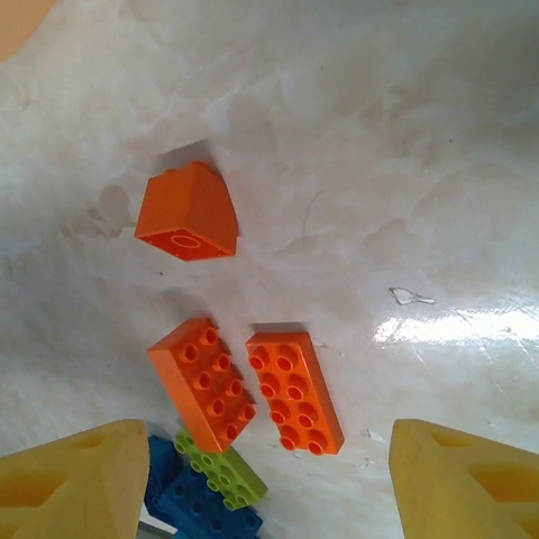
1. Which lateral direction increases the gripper's distance from the small lime green lego at (229,474)?
right
2. Is the blue lego at (197,510) situated farther than 400 mm from the tips of the gripper's fingers, straight-line?
no
3. Quick one: down or up in the image to get the gripper clear of the small lime green lego at (229,474)?
up
